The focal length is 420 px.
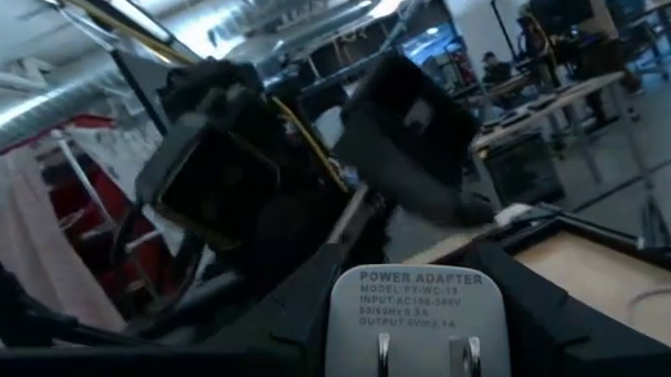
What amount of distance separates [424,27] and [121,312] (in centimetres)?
444.9

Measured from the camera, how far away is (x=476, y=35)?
4.763 m

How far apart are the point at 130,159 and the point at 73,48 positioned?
2174 millimetres

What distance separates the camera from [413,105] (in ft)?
0.609

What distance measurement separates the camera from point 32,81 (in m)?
3.744

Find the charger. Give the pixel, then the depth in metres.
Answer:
(417, 334), 0.070 metres

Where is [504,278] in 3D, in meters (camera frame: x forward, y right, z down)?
(0.078, 0.033, 0.018)

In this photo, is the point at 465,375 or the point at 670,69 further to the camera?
the point at 670,69

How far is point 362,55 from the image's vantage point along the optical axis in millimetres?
5146

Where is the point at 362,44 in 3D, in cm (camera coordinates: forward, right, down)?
(514.8, 34.7, -180.7)

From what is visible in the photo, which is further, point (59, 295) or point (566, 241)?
point (59, 295)

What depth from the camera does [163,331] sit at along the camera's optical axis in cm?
94.2

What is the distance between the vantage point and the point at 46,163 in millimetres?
2086

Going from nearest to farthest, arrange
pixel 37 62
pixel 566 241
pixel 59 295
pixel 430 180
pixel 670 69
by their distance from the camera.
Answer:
pixel 430 180, pixel 566 241, pixel 59 295, pixel 37 62, pixel 670 69

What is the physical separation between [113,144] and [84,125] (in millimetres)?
177

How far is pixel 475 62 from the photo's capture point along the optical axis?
4782 millimetres

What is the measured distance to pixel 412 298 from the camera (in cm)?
7.2

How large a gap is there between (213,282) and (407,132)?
827 millimetres
